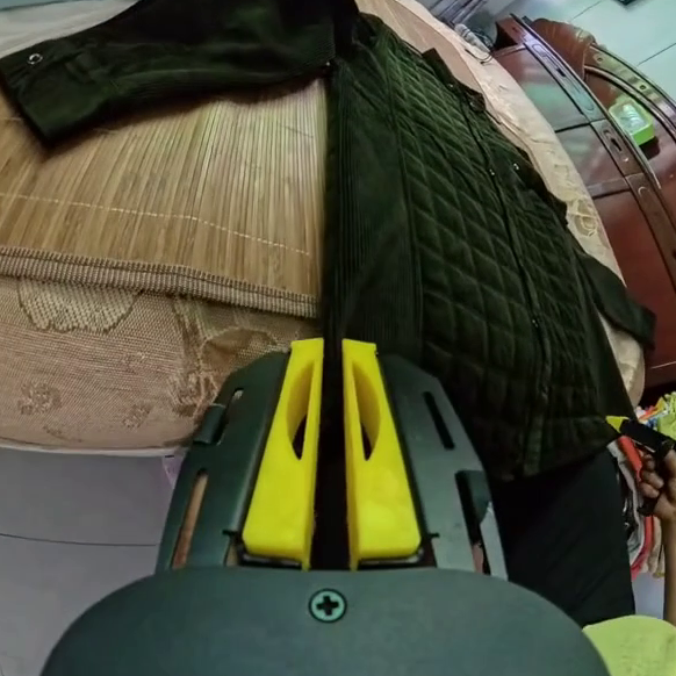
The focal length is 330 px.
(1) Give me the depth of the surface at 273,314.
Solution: ~16.3 centimetres
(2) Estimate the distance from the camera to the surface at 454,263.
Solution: ~25.4 centimetres
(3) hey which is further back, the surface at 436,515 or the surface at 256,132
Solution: the surface at 256,132
